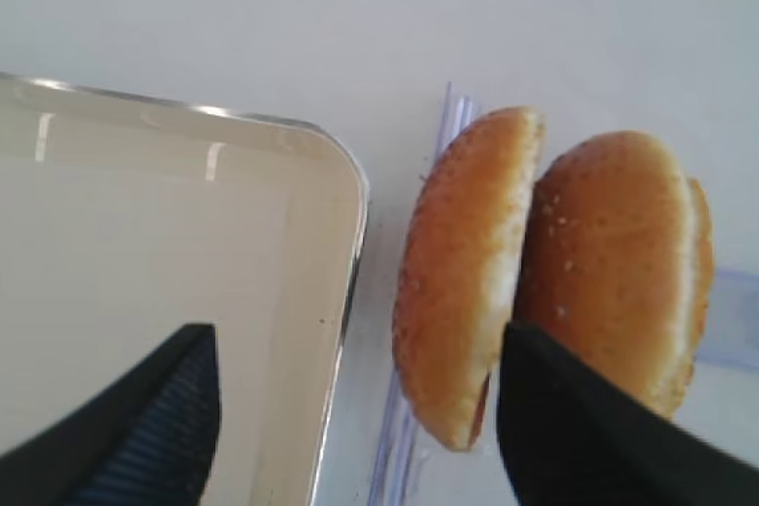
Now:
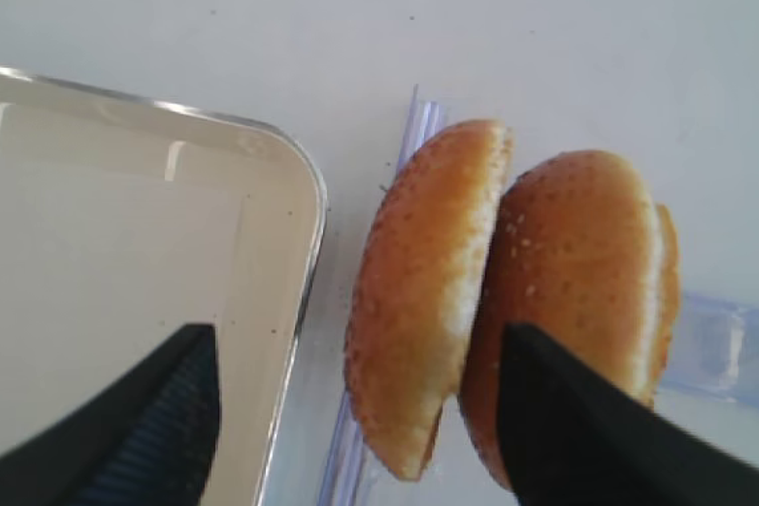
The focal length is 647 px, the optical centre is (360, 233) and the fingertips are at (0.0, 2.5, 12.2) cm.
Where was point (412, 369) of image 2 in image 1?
[458, 341]
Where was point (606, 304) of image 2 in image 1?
[643, 274]
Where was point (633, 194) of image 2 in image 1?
[664, 170]
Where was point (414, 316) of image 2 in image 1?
[458, 290]
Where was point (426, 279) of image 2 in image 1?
[467, 255]
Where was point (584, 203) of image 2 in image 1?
[616, 181]
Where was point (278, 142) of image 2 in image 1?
[318, 140]
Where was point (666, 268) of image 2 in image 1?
[700, 238]
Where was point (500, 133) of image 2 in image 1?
[533, 118]
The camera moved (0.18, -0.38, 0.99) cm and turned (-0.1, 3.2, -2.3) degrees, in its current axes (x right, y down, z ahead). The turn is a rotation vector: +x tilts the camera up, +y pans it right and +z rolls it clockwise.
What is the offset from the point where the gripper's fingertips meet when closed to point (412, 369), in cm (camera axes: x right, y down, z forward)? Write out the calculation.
Same point in image 1: (458, 341)
Lens distortion: small
Corrected for the turn = (458, 341) rotated by (0.1, -3.2, 2.3) degrees = (417, 342)
Disparity in y = 342 − 369 = -27 px
Pixels from centre = 342 − 233 = 109 px
Depth = (focal length × move down − pixels from centre × move ahead) ÷ disparity = (647 × (-0.38) − 109 × 0.99) ÷ (-27) = (-245.86 − 107.91) ÷ (-27) = -353.77 ÷ (-27) = 13.1 cm
Right of the camera = (x − centre x) × depth ÷ focal length = (412 − 360) × 13.1 ÷ 647 = 1.1 cm
Down from the camera = (y − centre y) × depth ÷ focal length = (369 − 233) × 13.1 ÷ 647 = 2.8 cm
Offset = (right, down, depth) − fingertips = (1.1, 2.8, 13.1) − (0.0, 2.5, 12.2) = (1.1, 0.3, 0.9) cm
Between the fingers? maybe
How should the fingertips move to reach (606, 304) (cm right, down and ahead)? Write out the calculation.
Same point in image 1: (643, 274)
Lens distortion: small
Corrected for the turn = (643, 274) rotated by (0.1, -3.2, 2.3) degrees = (599, 282)
Disparity in y = 282 − 304 = -22 px
Pixels from centre = 282 − 233 = 49 px
Depth = (focal length × move down − pixels from centre × move ahead) ÷ disparity = (647 × (-0.38) − 49 × 0.99) ÷ (-22) = (-245.86 − 48.51) ÷ (-22) = -294.37 ÷ (-22) = 13.4 cm
Right of the camera = (x − centre x) × depth ÷ focal length = (606 − 360) × 13.4 ÷ 647 = 5.1 cm
Down from the camera = (y − centre y) × depth ÷ focal length = (304 − 233) × 13.4 ÷ 647 = 1.5 cm
Offset = (right, down, depth) − fingertips = (5.1, 1.5, 13.4) − (0.0, 2.5, 12.2) = (5.1, -1.0, 1.2) cm
Between the fingers? no
